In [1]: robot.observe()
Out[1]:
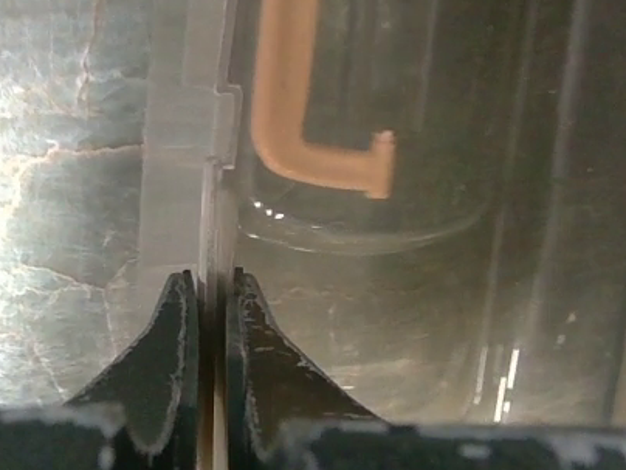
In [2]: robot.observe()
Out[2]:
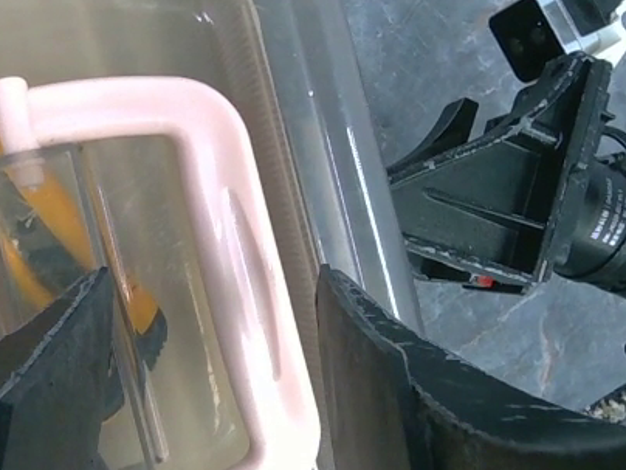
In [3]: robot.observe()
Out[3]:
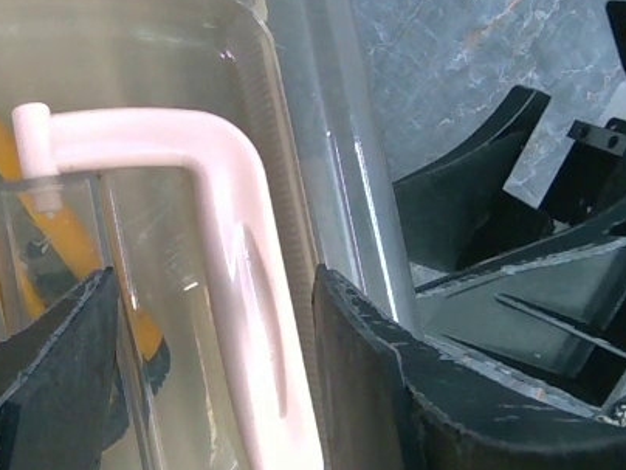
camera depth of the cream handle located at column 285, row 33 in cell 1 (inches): 10.5
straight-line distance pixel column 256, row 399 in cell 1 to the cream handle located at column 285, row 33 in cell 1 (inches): 8.4
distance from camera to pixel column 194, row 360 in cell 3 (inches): 6.7
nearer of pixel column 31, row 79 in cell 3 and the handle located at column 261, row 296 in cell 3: handle located at column 261, row 296 in cell 3
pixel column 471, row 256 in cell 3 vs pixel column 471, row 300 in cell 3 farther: pixel column 471, row 256 in cell 3
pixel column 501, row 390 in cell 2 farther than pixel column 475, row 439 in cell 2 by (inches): 1.0
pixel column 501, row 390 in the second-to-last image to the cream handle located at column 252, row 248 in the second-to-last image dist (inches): 3.5
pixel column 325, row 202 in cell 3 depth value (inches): 7.1
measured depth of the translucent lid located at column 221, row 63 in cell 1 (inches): 10.3
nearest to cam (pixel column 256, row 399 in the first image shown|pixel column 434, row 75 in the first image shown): pixel column 256, row 399 in the first image shown
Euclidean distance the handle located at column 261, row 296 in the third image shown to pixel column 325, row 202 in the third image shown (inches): 1.2
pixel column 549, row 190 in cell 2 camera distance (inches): 11.3
